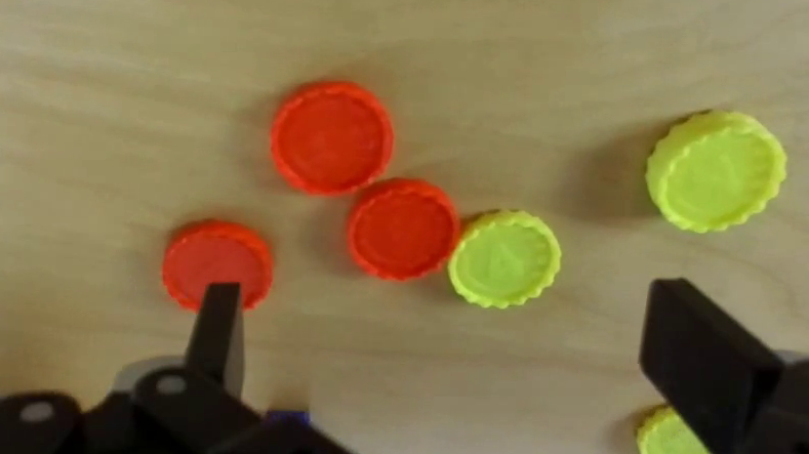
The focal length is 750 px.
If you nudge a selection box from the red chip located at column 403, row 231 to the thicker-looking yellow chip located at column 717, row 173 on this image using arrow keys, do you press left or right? right
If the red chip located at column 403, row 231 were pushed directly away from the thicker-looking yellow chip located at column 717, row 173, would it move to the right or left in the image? left
